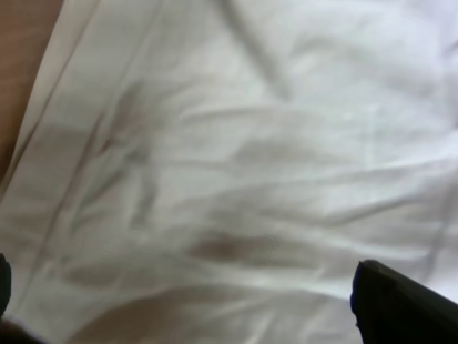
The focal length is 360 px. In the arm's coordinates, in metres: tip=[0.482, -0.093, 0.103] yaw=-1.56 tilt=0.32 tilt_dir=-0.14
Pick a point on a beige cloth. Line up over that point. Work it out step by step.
Beige cloth: pixel (278, 125)
Where the gripper would land: (171, 179)
Gap right in the image ≈ 0.059 m
Gap up in the image ≈ 0.030 m
Image right, in the arm's axes = (cos(yaw), sin(yaw)) = (cos(-1.56), sin(-1.56)) = (0.011, -1.000)
Image up, in the arm's axes = (-sin(yaw), cos(yaw)) = (1.000, 0.011)
Move = gap right × image right + gap up × image up = 0.059 × (0.011, -1.000) + 0.030 × (1.000, 0.011) = (0.031, -0.059) m
Target = tip + move = (0.482, -0.093) + (0.031, -0.059) = (0.513, -0.152) m
Distance to move = √(0.031² + (-0.059)²) = 0.067 m
Lined up before the move (within 0.02 m)? 0.067 ≥ 0.02, so no
